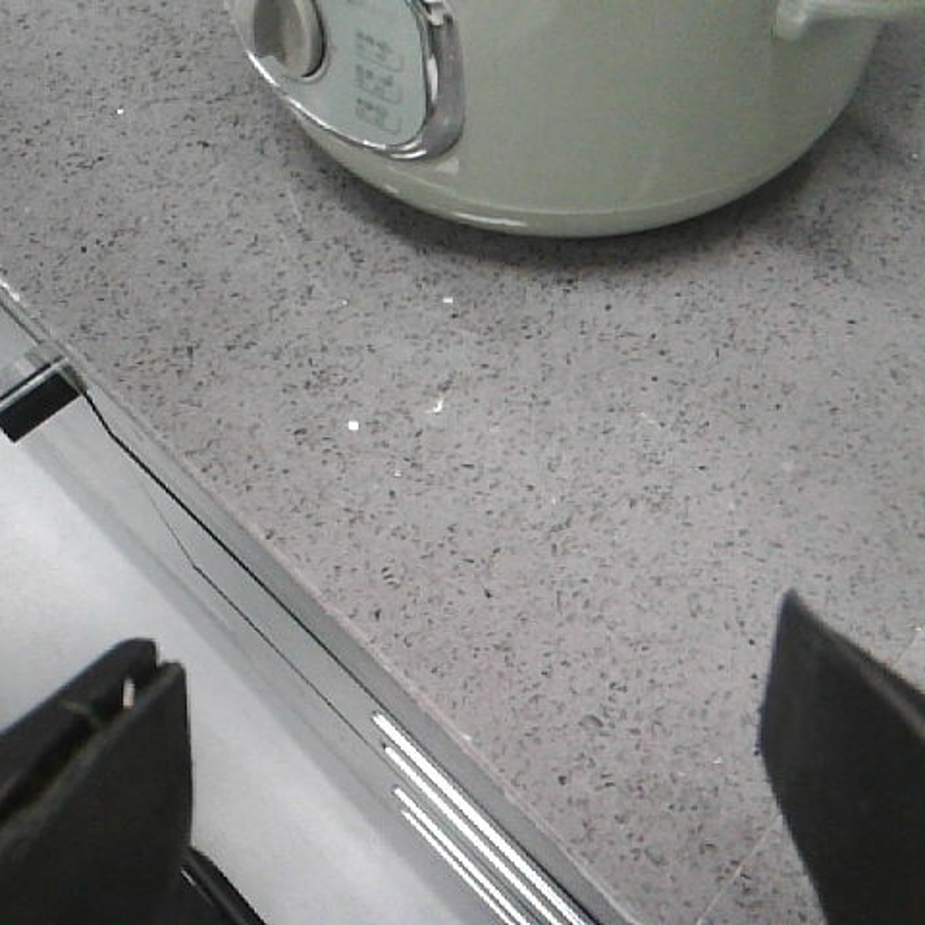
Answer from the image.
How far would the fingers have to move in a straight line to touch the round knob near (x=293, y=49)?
24.6 cm
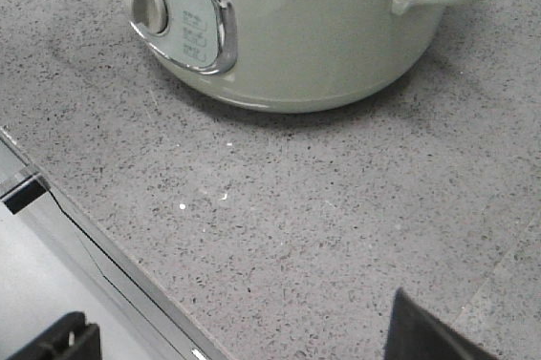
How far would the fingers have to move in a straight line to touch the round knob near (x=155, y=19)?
24.3 cm
